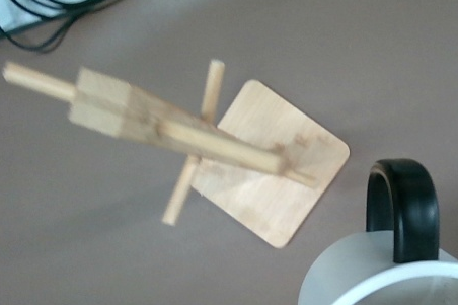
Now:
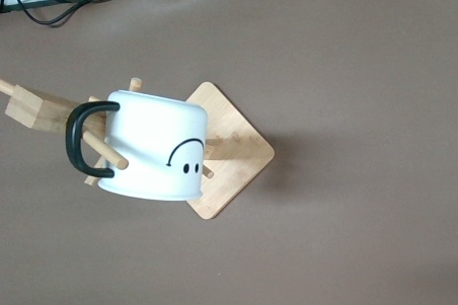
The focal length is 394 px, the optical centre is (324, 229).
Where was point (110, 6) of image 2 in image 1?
[112, 13]
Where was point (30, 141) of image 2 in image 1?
[39, 196]
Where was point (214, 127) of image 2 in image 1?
[270, 133]
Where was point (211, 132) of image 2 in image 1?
[269, 139]
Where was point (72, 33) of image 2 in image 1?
[70, 55]
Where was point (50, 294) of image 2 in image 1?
out of view
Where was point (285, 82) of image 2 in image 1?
[347, 63]
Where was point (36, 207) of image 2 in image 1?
[60, 275]
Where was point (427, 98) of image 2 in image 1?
out of view
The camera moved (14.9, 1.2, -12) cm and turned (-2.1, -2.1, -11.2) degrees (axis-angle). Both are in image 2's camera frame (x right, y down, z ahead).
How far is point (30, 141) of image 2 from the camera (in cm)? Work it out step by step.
Match in image 1: (39, 196)
Lens distortion: small
With the camera's turn undone = (39, 196) rotated by (2.1, 2.1, 11.2) degrees = (72, 130)
Shift in x = 72 − 30 = 42 px
Pixels from centre = 72 − 324 = -252 px
Depth = (focal length × move right − pixels from centre × move ahead) ÷ shift = (394 × 14.9 − (-252) × (-12)) ÷ 42 = (5870.6 − 3024) ÷ 42 = 2846.6 ÷ 42 = 67.8 cm
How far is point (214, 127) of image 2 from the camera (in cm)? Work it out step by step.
Match in image 1: (270, 133)
Lens distortion: small
With the camera's turn undone = (270, 133) rotated by (2.1, 2.1, 11.2) degrees = (305, 111)
Shift in x = 305 − 214 = 91 px
Pixels from centre = 305 − 324 = -19 px
Depth = (focal length × move right − pixels from centre × move ahead) ÷ shift = (394 × 14.9 − (-19) × (-12)) ÷ 91 = (5870.6 − 228) ÷ 91 = 5642.6 ÷ 91 = 62.0 cm
